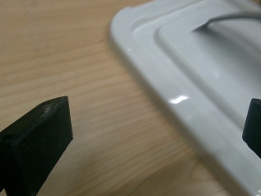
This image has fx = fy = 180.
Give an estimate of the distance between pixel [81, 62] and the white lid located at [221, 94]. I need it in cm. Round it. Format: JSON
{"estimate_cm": 12}

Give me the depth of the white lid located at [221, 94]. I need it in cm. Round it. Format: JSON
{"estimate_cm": 15}

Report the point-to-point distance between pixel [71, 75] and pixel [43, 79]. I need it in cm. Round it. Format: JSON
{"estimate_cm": 2}

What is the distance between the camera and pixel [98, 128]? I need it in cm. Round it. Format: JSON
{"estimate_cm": 13}

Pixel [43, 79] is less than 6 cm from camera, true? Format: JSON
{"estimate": false}

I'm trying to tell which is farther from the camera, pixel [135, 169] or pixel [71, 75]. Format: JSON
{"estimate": "pixel [71, 75]"}

